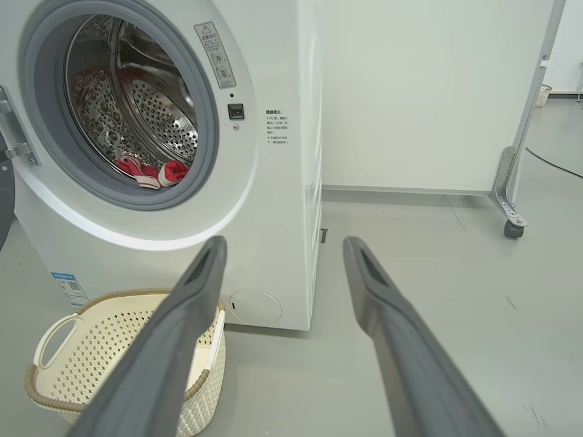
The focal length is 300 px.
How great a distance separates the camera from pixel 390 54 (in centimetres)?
83.4

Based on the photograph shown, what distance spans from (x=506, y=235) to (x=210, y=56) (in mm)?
945

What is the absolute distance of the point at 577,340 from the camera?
23.64 inches

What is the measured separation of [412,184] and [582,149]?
3.612 feet

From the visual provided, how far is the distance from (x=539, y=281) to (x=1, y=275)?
4.862 feet

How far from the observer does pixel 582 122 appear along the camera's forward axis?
1830mm

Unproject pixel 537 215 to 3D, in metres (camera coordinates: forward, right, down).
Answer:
(1.011, 0.798, -0.009)

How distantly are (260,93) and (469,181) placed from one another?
2.825 ft

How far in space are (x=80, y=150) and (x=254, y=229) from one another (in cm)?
34.8

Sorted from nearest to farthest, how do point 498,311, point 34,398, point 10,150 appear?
1. point 34,398
2. point 10,150
3. point 498,311

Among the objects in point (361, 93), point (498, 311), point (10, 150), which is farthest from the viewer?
point (361, 93)

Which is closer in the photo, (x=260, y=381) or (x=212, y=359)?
(x=212, y=359)

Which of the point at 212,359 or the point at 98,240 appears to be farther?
the point at 98,240

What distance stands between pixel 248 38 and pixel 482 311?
705mm

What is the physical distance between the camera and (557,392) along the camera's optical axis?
0.508m

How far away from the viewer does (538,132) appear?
1.695 metres

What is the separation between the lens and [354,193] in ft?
3.943

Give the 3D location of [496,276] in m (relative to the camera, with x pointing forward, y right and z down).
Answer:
(0.771, 0.514, 0.146)

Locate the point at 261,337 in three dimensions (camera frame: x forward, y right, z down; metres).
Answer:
(0.624, -0.065, 0.254)

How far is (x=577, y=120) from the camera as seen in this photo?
1.857 metres

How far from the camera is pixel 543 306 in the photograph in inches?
26.75

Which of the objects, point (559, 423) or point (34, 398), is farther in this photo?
point (559, 423)

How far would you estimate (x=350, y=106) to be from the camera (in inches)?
36.28
